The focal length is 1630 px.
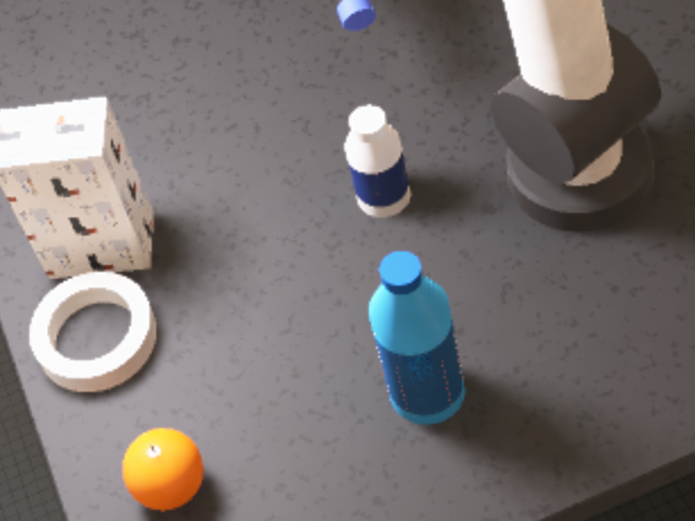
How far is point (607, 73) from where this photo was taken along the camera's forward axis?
1.32m

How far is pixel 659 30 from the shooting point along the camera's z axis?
1.53 metres

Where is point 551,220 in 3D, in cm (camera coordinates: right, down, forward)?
(17.1, -3.4, 140.9)

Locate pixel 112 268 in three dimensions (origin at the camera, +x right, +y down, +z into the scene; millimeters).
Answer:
(-211, 7, 1458)

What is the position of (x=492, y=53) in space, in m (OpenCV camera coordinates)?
(0.135, -0.194, 1.544)

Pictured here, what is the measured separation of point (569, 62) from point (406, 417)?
31.0 cm

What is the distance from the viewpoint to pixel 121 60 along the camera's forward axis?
5.294ft

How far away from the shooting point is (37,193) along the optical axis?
1365 millimetres

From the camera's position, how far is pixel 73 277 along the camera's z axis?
1467 mm

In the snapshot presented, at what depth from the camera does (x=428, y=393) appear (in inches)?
50.80

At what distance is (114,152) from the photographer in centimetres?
136.9

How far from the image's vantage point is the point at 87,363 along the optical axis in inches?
54.42

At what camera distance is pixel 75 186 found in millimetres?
1359
